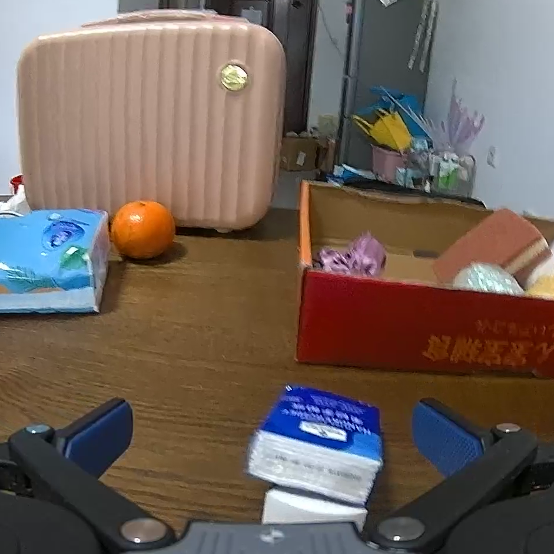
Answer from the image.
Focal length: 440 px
Keeping the shiny purple scrunchie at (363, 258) where it is, which way must the terracotta sponge be moved to reach it, right or left?
left
With the terracotta sponge as reference, answer right or left: where is the small blue tissue pack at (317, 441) in the image?
left
Would a person carrying the pink ribbed suitcase at (163, 106) over to the small blue tissue pack have to move it toward the right or the left side of the photo?
right
For the small blue tissue pack to reach the terracotta sponge, which depth direction relative to the camera is needed: farther or closer?
farther
